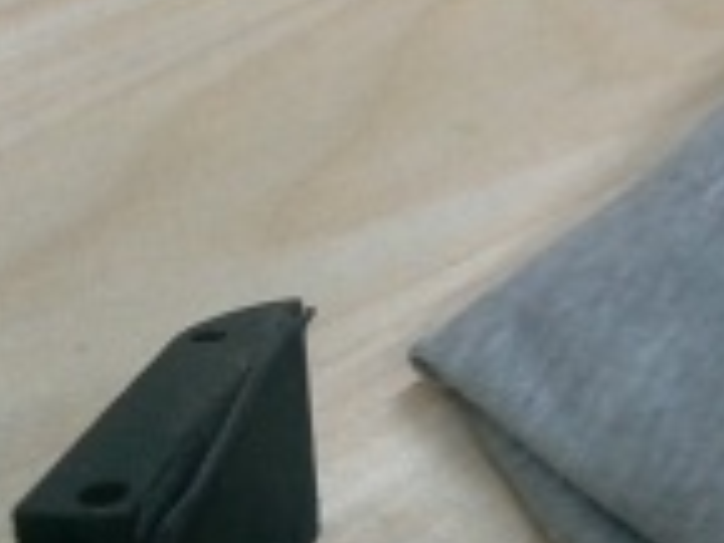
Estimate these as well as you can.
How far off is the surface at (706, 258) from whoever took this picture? About 13.5 cm.
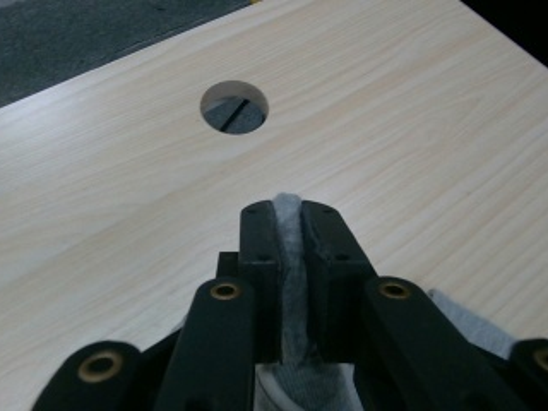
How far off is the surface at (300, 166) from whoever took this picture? About 25.9 cm.
